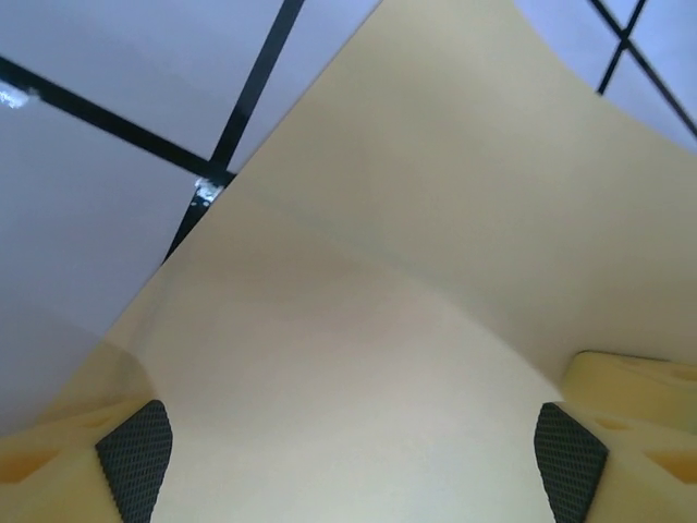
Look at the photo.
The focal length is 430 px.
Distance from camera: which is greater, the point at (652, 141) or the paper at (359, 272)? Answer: The point at (652, 141)
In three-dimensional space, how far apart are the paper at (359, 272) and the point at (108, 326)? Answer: 6.0 cm
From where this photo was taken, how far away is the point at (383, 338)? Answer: 12.2 cm
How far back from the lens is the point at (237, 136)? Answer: 9.3 cm
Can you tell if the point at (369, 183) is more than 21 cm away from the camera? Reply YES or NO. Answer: NO
